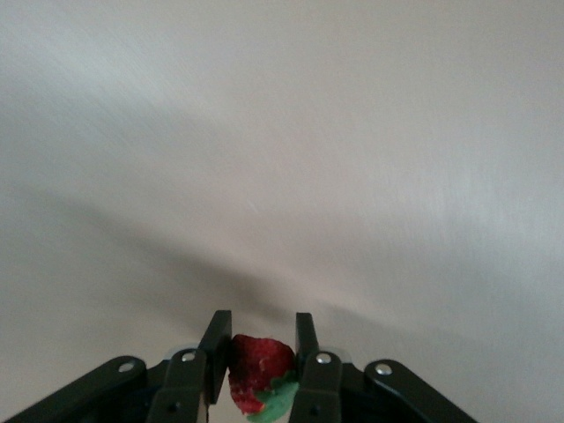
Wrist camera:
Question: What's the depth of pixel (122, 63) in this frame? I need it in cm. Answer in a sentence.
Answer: Pixel (122, 63) lies at roughly 16.8cm from the camera.

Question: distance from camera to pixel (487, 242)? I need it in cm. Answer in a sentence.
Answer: Seen from the camera, pixel (487, 242) lies at a depth of 18.1cm.

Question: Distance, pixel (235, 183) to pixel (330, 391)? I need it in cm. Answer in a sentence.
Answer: Pixel (235, 183) and pixel (330, 391) sit about 11.1cm from each other.

